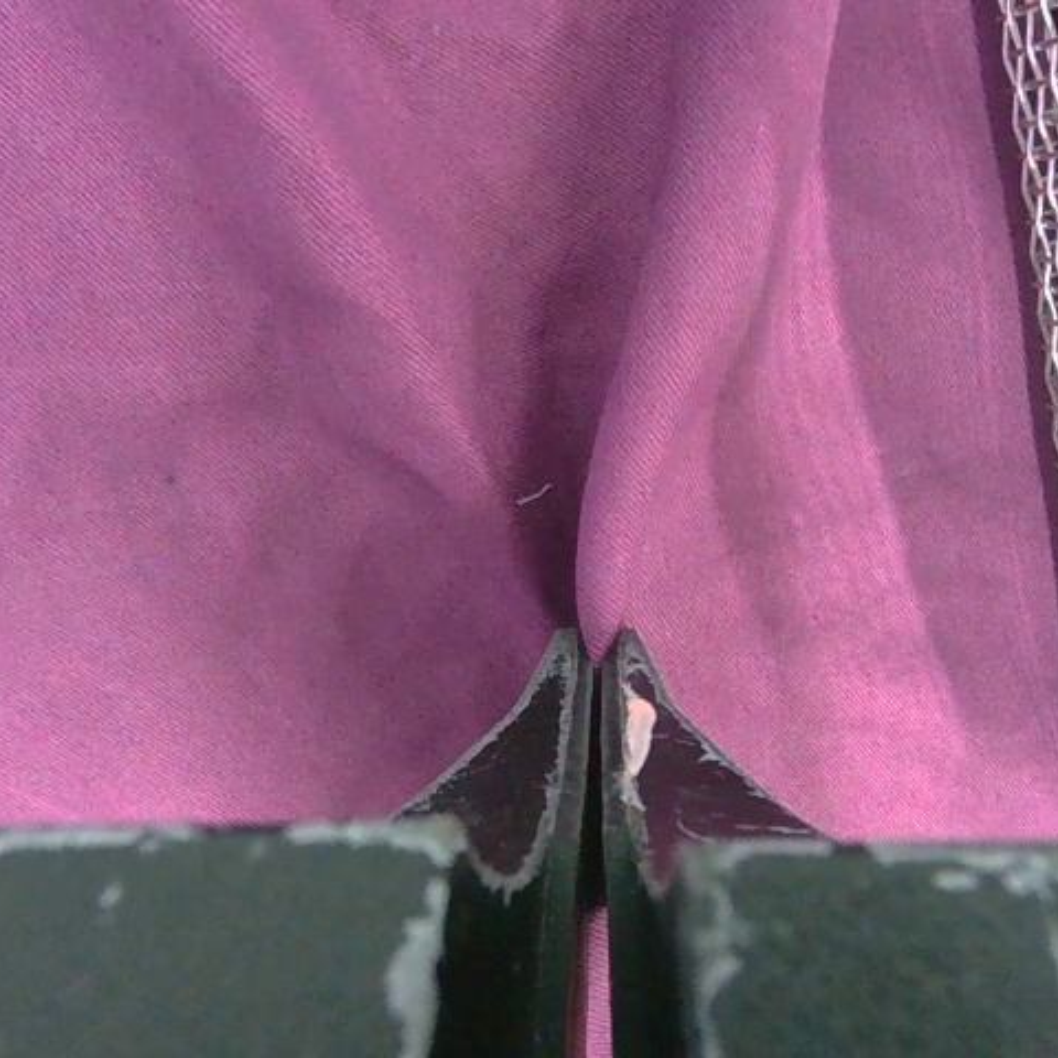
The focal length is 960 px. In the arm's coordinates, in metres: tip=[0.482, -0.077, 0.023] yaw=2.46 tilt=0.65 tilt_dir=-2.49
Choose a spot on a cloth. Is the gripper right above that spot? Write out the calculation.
Cloth: pixel (274, 351)
Spot straight below the gripper: (589, 633)
Error right in the image ≈ -0.045 m
Error up in the image ≈ 0.046 m
Image right, in the arm's axes = (cos(yaw), sin(yaw)) = (cos(2.46), sin(2.46)) = (-0.777, 0.630)
Image up, in the arm's axes = (-sin(yaw), cos(yaw)) = (-0.630, -0.777)
Move = error right × image right + error up × image up = -0.045 × (-0.777, 0.630) + 0.046 × (-0.630, -0.777) = (0.006, -0.064) m
New position = tip + move = (0.482, -0.077) + (0.006, -0.064) = (0.488, -0.141) m
Length of the move = √(0.006² + (-0.064)²) = 0.064 m
Lined up (within 0.02 m)? 0.064 ≥ 0.02, so no
